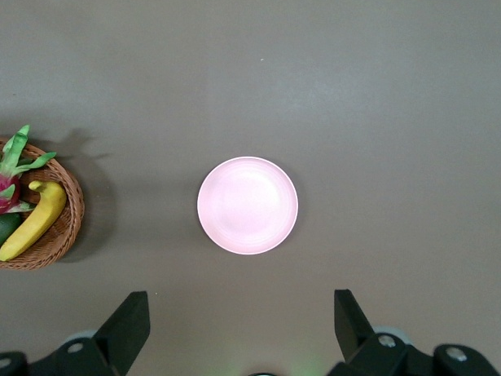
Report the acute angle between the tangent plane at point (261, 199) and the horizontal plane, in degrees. 1
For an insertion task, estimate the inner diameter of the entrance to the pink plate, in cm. 18.0
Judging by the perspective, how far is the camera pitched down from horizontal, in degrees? 80
